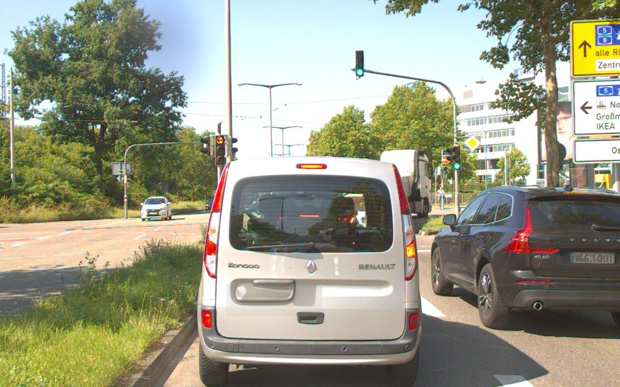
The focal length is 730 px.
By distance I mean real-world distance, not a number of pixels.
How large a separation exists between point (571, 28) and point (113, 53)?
57.7m

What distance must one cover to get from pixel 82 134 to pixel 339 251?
232ft

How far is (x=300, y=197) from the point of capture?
828 centimetres

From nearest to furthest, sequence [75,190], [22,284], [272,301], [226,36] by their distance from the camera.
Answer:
[272,301], [22,284], [226,36], [75,190]

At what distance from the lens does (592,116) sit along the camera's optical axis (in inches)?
616

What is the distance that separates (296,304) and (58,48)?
69597 millimetres

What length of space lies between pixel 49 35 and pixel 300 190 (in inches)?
2659

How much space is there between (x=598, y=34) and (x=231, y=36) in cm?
1212

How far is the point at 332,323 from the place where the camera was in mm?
5283

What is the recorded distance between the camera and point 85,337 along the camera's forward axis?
19.7 feet

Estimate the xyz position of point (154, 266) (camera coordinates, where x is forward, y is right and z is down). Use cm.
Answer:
(1291, -277, 124)

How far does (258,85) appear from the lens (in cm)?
5978

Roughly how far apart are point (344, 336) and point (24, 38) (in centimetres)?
6979

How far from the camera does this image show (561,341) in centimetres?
777

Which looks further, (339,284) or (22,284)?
(22,284)

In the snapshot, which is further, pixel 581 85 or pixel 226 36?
pixel 226 36

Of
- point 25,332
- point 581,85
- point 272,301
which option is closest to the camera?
point 272,301

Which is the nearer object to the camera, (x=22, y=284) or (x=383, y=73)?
(x=22, y=284)

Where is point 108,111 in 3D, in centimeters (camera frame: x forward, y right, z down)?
(6683, -1865, -724)

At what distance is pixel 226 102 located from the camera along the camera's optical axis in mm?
23753

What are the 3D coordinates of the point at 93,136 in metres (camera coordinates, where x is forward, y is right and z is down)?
(72.20, -21.68, -5.49)

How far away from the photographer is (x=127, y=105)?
70766 millimetres

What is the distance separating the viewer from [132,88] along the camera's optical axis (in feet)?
225
